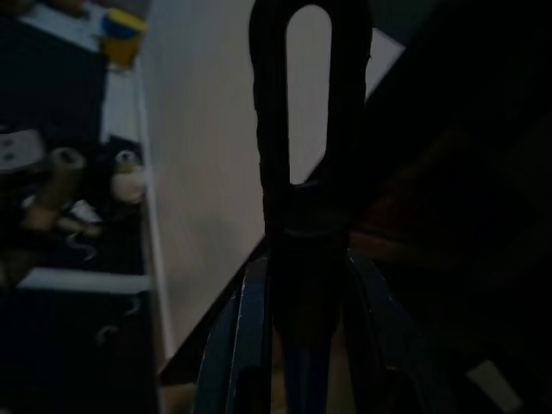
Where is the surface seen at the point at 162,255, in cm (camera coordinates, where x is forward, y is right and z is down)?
(113.8, -37.4, 17.0)

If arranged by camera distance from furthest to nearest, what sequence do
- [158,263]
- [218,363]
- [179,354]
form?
[158,263] → [179,354] → [218,363]

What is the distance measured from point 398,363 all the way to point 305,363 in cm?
4.5

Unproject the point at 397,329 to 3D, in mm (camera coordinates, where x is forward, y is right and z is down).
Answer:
(71, 24, 26)

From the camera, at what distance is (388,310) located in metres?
0.08

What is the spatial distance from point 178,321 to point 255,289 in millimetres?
953

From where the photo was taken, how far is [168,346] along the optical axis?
0.96 m

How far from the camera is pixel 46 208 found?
32.1 centimetres

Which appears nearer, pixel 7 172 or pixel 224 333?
pixel 224 333

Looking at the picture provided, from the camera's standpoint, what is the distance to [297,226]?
0.08 meters

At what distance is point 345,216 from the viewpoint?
0.267 ft

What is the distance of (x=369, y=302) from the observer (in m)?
0.08

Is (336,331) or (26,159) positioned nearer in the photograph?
(336,331)

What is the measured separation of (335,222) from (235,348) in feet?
0.11

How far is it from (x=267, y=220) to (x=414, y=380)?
4.5 cm

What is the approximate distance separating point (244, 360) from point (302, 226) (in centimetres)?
3.1

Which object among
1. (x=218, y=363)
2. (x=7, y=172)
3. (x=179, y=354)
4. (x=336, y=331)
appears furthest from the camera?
(x=179, y=354)

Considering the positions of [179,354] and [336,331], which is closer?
[336,331]

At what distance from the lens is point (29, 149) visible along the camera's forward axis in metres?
0.29

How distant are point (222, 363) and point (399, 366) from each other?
0.03 metres

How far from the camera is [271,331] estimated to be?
7.4 cm

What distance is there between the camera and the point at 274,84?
0.07 metres

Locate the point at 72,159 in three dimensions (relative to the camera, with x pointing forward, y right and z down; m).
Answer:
(0.321, -0.189, -0.041)
